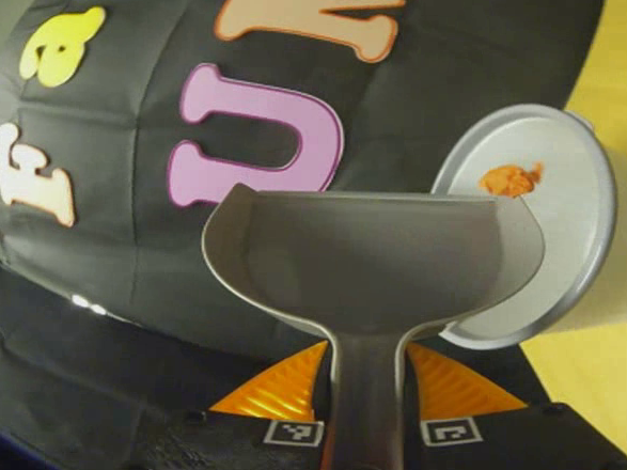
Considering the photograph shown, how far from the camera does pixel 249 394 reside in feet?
0.307

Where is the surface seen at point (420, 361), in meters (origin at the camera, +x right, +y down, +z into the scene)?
(0.036, 0.052, 0.107)

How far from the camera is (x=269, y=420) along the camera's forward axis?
73 mm

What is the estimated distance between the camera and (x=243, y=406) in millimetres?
87

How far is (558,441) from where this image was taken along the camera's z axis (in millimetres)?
46

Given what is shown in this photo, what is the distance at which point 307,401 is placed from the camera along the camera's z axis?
8.9 centimetres

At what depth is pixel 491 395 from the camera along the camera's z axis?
0.265 ft

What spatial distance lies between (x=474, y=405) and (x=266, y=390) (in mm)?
64

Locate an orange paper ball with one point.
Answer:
[508,178]

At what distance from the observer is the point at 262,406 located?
87 mm

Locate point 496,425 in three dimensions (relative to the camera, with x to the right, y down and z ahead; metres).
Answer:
(0.042, 0.054, 0.060)

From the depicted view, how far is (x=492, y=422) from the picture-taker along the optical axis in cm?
6.1

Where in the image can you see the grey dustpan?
(370, 255)

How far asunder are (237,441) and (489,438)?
0.193ft
